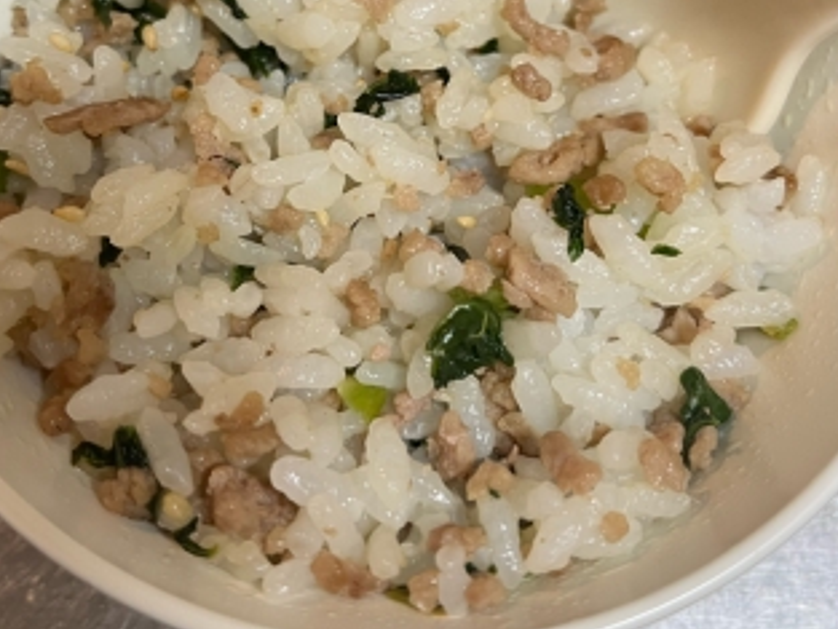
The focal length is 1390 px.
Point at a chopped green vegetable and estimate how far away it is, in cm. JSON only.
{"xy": [469, 338], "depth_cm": 14.1}
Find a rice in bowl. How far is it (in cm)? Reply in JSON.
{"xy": [365, 207], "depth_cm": 14.6}
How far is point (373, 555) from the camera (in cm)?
13.2
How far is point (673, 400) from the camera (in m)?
0.14
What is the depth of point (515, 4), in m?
0.16
